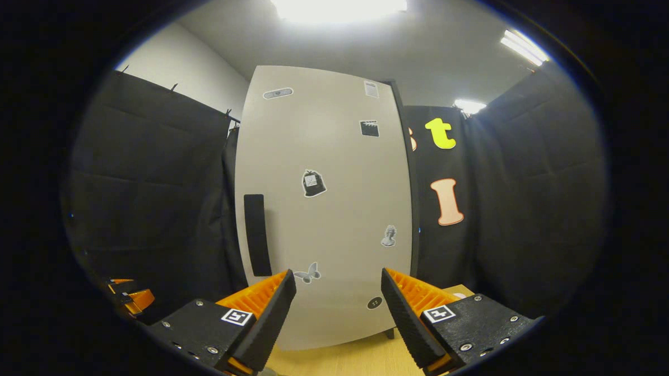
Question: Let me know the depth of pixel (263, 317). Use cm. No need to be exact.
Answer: 7 centimeters

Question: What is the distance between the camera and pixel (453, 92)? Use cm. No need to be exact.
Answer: 178 centimeters

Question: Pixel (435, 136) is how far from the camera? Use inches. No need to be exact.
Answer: 39 inches

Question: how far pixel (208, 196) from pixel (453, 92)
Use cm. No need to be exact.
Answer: 309 centimeters

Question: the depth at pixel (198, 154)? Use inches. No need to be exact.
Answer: 38 inches

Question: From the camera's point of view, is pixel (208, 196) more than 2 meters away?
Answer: no

